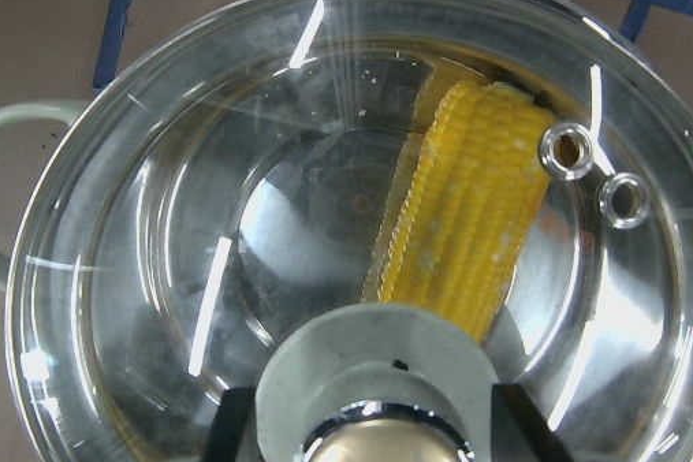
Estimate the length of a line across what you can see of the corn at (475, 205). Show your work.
Real size: about 4.8 cm
Edge pixels: (411, 180), (529, 227)
Apparent size = sqrt((529 - 411)^2 + (227 - 180)^2) = 127 px
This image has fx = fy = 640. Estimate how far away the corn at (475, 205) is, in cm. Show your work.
Depth = focal length * real size / apparent size = 640 * 4.8 / 127 = 24.2 cm
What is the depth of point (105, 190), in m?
0.21
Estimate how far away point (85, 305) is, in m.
0.22
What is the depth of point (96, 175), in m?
0.20
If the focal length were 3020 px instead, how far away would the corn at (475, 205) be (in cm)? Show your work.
Depth = focal length * real size / apparent size = 3020 * 4.8 / 127 = 114.1 cm
